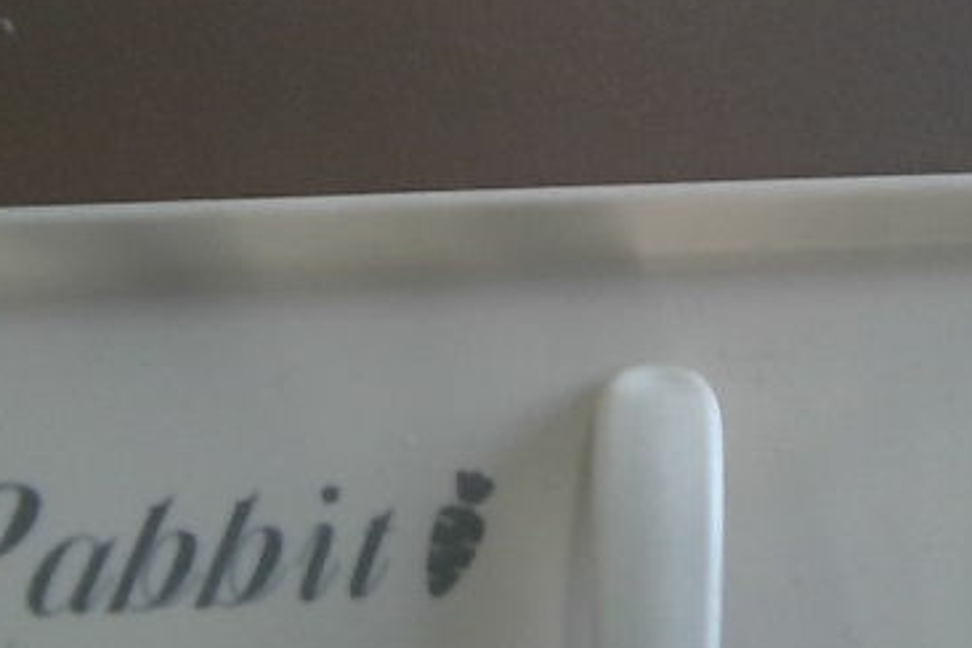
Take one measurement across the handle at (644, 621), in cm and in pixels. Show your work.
Real span ≈ 1.6 cm
Opposite edges: (598, 621), (718, 621)
Span in the image = 718 - 598 = 120 px
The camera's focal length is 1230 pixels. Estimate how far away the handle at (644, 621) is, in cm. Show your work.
Distance = focal length · real span / span in the image = 1230 · 1.6 / 120 = 16.4 cm
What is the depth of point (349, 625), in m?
0.165
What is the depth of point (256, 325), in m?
0.176
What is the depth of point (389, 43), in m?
0.193
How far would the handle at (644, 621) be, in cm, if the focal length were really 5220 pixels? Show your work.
Distance = focal length · real span / span in the image = 5220 · 1.6 / 120 = 69.6 cm
